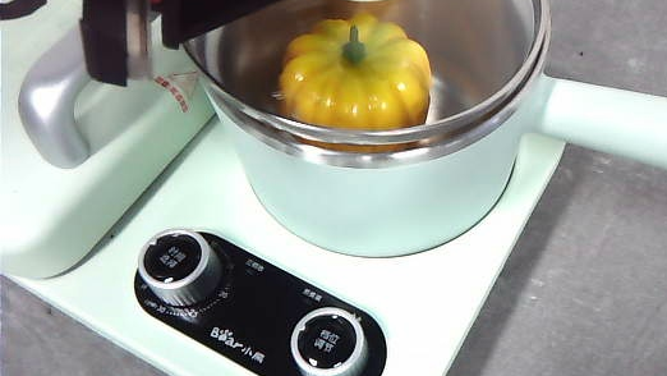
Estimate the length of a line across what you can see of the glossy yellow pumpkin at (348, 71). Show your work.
True size ~ 7.3 cm
Edge pixels: (283, 71), (429, 71)
Size in pixels = 429 - 283 = 146 px
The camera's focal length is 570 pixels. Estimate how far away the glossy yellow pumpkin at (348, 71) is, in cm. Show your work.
Distance = focal length * true size / size in pixels = 570 * 7.3 / 146 = 28.5 cm
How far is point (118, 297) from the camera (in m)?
0.28
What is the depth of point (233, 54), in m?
0.26
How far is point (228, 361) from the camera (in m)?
0.27
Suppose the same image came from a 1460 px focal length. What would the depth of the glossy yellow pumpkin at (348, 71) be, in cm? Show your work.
Distance = focal length * true size / size in pixels = 1460 * 7.3 / 146 = 73.0 cm
